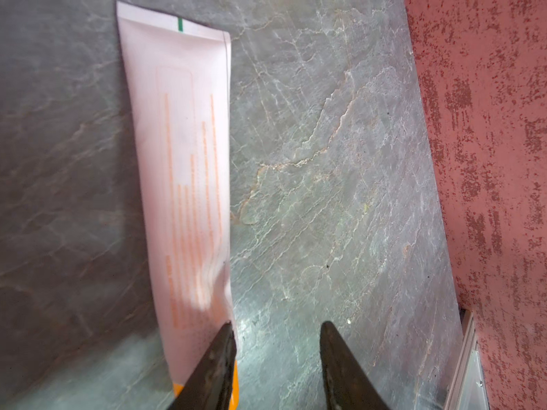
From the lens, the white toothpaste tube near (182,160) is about 4 in away.
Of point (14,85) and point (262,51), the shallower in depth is point (14,85).
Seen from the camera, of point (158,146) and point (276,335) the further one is point (276,335).
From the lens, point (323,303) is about 7 in away.
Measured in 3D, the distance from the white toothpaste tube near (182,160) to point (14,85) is 2 in.
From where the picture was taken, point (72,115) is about 4 in away.
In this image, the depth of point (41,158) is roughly 3 in.
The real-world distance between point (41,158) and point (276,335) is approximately 6 in.
